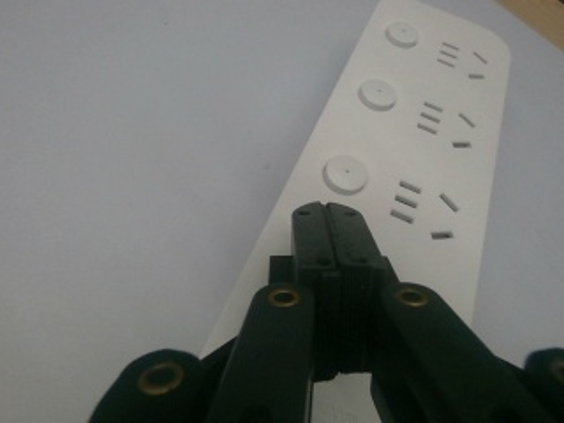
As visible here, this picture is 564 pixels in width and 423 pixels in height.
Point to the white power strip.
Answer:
(409, 159)

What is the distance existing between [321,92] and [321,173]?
0.079 meters

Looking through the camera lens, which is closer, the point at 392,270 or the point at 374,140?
the point at 392,270

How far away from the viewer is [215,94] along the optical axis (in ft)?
0.605

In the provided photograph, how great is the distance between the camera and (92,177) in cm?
15.2

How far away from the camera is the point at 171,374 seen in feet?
0.185

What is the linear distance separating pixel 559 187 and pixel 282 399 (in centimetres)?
20.4

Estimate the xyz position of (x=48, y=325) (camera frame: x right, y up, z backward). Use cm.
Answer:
(-7.6, -3.7, -12.4)

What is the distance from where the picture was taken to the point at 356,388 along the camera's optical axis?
8.3cm

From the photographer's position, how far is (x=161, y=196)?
0.153 metres

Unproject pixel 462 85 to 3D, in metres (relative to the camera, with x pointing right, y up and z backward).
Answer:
(0.080, 0.056, -0.168)

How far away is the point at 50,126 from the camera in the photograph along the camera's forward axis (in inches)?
6.31

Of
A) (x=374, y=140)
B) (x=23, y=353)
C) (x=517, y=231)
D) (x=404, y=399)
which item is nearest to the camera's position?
(x=404, y=399)

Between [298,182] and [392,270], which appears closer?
[392,270]

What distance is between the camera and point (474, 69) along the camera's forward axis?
0.573 feet

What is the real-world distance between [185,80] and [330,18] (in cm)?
10.2

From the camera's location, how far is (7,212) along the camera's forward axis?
0.458 feet

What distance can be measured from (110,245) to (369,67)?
0.421 ft
